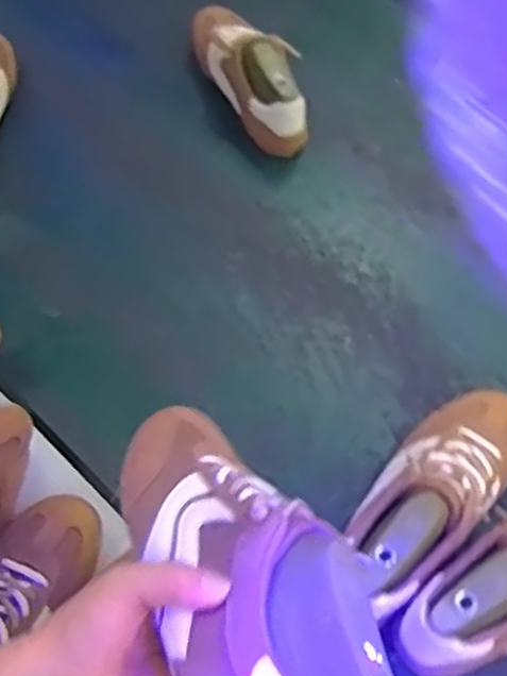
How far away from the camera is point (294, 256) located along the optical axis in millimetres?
898

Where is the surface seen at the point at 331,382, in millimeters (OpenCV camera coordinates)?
(80, 46, 804)

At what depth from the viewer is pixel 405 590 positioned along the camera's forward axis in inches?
24.96

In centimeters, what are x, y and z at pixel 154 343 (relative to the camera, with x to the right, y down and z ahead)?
(-10.7, 0.7, 82.6)

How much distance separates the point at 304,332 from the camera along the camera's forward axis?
834 mm

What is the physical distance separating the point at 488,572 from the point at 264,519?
0.962 feet

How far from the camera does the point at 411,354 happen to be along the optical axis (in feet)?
2.725

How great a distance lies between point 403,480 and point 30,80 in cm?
81.2

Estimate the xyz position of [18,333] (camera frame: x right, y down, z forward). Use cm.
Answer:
(-26.0, -0.5, 84.1)

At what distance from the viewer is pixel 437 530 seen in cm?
63.5

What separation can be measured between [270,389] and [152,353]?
134 millimetres

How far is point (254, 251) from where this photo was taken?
902 millimetres

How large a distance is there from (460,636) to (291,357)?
32.3 cm

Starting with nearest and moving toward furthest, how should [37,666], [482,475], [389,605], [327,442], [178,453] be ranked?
[37,666] < [178,453] < [389,605] < [482,475] < [327,442]

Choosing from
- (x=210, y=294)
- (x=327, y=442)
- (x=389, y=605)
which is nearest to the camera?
(x=389, y=605)

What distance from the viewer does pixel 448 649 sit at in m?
0.594

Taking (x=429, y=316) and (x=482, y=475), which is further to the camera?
(x=429, y=316)

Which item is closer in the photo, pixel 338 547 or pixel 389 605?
pixel 338 547

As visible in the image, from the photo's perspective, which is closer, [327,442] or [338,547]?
[338,547]

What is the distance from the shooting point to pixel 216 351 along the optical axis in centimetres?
81.6

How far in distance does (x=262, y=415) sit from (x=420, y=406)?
160mm

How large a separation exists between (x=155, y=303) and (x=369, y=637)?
0.544 m

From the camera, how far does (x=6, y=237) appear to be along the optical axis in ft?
2.910
